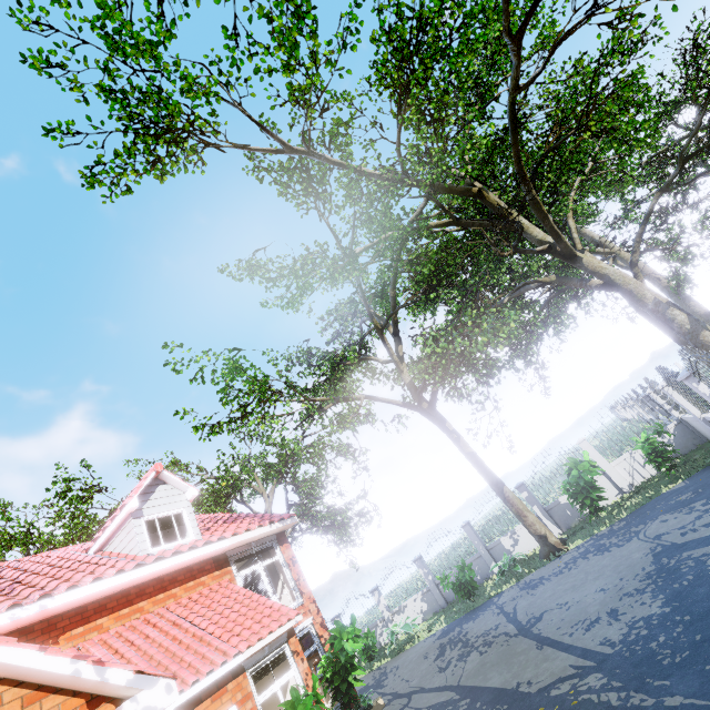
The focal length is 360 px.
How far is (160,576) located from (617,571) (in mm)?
12031

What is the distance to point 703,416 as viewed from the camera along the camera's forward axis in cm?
1072

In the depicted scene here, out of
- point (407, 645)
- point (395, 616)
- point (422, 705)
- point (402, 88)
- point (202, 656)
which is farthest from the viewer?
point (395, 616)

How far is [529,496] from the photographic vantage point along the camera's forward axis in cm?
1584

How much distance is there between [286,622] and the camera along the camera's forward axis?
9.16 meters

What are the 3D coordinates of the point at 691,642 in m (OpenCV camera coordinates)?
(4.71, 4.03, 4.97)

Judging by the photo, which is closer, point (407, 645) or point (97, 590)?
point (97, 590)

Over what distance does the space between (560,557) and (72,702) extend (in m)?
14.2

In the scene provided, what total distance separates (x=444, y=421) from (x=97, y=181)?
1514 cm

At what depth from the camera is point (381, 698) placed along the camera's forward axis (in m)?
10.9

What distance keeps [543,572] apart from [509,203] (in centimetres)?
1433

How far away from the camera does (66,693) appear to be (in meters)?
3.42

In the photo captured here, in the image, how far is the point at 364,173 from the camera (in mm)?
12875

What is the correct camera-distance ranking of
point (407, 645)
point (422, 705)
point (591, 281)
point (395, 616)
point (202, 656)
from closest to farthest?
point (202, 656)
point (422, 705)
point (591, 281)
point (407, 645)
point (395, 616)

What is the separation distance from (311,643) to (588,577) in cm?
945

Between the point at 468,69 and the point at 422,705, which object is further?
the point at 468,69

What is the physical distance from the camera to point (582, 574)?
32.4ft

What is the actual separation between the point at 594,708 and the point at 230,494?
65.6 feet

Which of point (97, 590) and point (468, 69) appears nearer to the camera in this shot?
point (97, 590)

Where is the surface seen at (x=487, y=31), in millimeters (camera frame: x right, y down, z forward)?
(4044, -9864, 10828)

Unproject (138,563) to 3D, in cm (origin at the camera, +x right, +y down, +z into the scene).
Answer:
(-595, 571, 974)

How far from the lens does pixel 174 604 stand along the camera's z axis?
983cm

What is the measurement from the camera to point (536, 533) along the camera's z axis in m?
13.7
